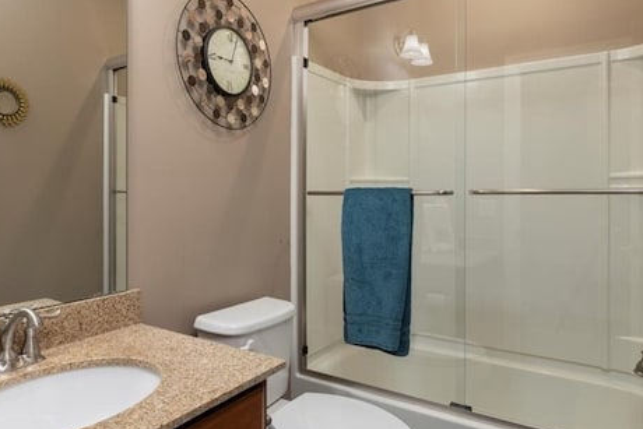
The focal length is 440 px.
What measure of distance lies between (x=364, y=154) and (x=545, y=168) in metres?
0.87

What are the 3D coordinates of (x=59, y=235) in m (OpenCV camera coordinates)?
(-0.73, 0.06, 1.19)

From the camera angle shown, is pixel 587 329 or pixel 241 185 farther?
pixel 587 329

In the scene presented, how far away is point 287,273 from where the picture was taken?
2103 millimetres

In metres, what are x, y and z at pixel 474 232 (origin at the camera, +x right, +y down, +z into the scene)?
(0.73, 0.08, 2.19)

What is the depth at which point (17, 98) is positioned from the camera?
1.08 metres

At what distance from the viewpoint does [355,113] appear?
2.38 metres

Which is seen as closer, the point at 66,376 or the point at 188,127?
the point at 66,376

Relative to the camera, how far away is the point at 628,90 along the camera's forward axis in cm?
196

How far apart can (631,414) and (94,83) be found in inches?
90.4

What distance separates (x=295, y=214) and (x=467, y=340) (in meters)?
1.07

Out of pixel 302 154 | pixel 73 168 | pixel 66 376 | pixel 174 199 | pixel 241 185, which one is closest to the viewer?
pixel 66 376

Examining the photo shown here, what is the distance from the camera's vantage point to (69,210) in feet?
3.99

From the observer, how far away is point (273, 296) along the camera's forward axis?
2.01 metres

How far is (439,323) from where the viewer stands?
91.2 inches

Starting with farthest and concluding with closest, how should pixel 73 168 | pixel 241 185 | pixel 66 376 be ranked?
pixel 241 185 > pixel 73 168 > pixel 66 376

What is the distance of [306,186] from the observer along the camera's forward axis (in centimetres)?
215

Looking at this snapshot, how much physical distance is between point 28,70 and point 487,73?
1.95 m

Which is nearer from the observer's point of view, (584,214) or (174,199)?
(174,199)

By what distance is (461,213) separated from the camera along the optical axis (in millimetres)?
2171

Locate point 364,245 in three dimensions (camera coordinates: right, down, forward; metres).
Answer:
(0.18, 0.13, 1.99)

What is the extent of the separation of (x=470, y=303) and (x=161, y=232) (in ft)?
5.13

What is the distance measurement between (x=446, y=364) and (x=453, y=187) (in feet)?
2.76
